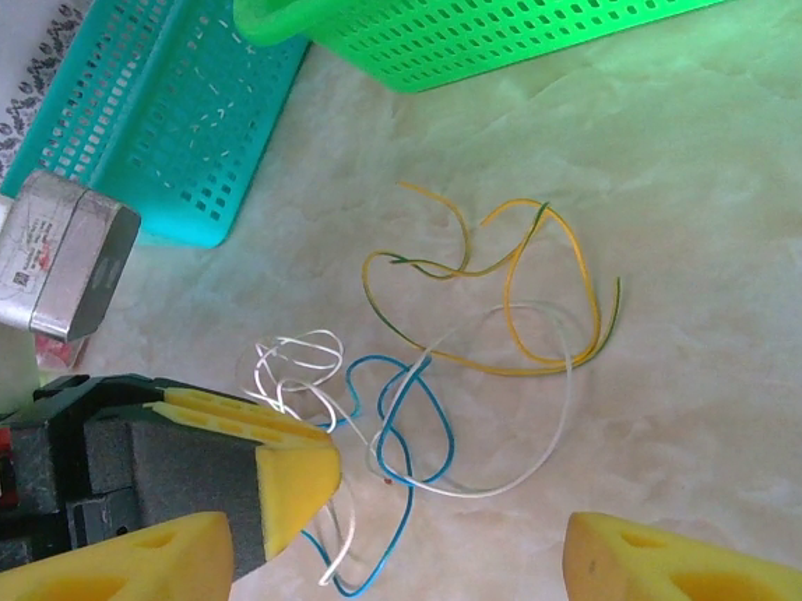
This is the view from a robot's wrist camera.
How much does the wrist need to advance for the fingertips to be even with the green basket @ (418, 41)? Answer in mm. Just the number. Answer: 231
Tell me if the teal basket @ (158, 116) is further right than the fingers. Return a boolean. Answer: False
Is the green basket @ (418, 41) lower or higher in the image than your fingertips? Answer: Higher
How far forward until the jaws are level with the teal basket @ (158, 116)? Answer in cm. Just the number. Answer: 29.1
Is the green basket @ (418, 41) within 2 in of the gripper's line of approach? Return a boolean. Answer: False
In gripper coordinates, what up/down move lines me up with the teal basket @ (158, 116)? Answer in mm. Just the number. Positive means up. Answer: 46
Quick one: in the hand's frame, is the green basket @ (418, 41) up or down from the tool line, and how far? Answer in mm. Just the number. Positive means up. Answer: 85
